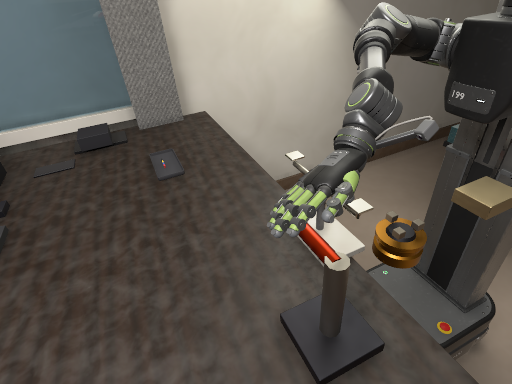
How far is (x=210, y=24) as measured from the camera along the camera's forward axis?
5.071ft

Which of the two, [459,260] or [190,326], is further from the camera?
[459,260]

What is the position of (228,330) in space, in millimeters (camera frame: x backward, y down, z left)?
(-610, 280, 56)

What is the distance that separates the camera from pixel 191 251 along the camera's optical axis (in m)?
0.801

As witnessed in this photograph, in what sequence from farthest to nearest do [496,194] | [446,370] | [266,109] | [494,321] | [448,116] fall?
[448,116]
[266,109]
[494,321]
[496,194]
[446,370]

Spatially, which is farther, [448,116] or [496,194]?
[448,116]

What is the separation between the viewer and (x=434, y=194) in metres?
1.111

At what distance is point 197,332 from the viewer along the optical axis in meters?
0.611

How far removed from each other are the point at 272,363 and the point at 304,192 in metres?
0.341

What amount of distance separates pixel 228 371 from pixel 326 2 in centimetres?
191.4

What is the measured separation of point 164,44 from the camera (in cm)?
139.7

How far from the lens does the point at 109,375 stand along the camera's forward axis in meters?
0.555

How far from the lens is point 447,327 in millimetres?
1085

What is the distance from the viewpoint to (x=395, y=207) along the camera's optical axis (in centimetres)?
204.8

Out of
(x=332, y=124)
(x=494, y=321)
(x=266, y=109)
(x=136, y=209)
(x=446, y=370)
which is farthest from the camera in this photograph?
(x=332, y=124)

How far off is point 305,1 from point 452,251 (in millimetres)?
1481

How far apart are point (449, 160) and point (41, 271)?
1.271m

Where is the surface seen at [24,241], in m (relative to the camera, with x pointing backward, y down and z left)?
(-0.886, 0.146, 0.681)

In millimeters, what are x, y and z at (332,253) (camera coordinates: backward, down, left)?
(-476, 97, -121)

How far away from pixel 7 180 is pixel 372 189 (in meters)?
2.127

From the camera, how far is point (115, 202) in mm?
1018

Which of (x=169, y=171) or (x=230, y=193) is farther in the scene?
(x=169, y=171)

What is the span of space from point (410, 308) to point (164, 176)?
106.6 cm
